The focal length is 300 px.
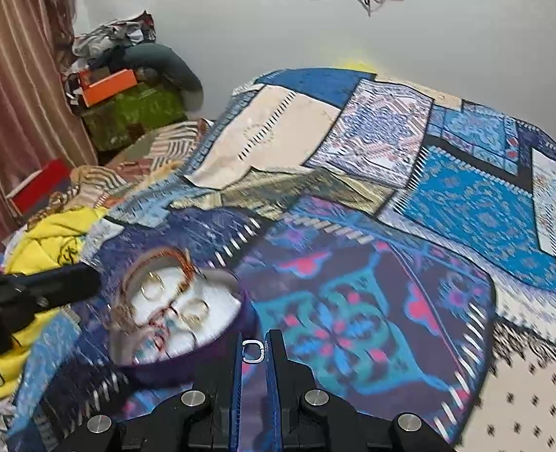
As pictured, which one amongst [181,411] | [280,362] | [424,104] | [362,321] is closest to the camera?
[181,411]

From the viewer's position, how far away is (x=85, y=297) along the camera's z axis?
133mm

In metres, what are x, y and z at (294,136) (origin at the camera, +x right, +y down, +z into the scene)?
(0.032, -0.163, 0.530)

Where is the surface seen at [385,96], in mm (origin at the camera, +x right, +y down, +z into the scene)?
(229, -277, 568)

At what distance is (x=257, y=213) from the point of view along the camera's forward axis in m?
0.28

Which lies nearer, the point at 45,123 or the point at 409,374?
the point at 409,374

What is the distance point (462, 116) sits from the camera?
49.4cm

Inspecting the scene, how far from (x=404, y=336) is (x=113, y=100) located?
157.1 centimetres

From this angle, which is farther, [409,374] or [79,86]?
[79,86]

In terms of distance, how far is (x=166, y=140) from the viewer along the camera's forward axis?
0.99 m

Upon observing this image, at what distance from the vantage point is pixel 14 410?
228 mm

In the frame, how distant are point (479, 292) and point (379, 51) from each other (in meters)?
1.23

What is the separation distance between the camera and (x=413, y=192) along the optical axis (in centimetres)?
39.3

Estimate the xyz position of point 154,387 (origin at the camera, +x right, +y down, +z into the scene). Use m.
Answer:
(-0.082, 0.108, 0.168)

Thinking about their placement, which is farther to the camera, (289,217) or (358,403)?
(289,217)

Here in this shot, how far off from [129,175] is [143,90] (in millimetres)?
767

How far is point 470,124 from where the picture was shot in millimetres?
479

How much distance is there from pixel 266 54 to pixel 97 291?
1.45 meters

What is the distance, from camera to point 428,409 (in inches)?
5.35

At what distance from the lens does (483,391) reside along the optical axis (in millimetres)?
133

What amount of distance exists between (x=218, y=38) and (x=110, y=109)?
656 mm

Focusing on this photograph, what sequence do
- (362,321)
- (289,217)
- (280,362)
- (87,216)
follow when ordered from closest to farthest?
(280,362), (362,321), (289,217), (87,216)

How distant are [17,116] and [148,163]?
114.8cm
